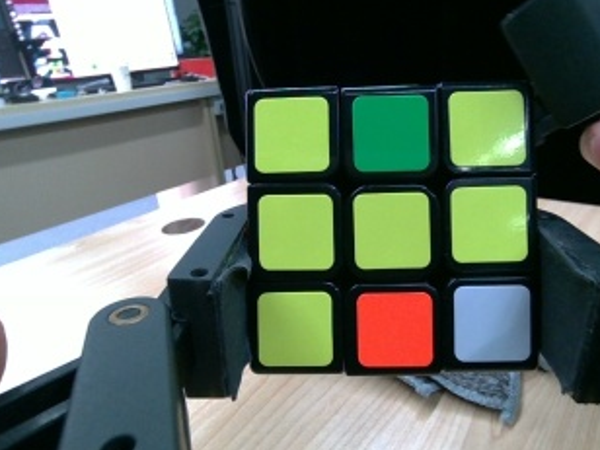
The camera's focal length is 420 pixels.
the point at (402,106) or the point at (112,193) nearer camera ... point at (402,106)
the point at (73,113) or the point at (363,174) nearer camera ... point at (363,174)
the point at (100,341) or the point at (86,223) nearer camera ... point at (100,341)
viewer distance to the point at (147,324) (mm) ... 70
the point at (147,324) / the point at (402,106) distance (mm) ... 57
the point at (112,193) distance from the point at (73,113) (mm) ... 306
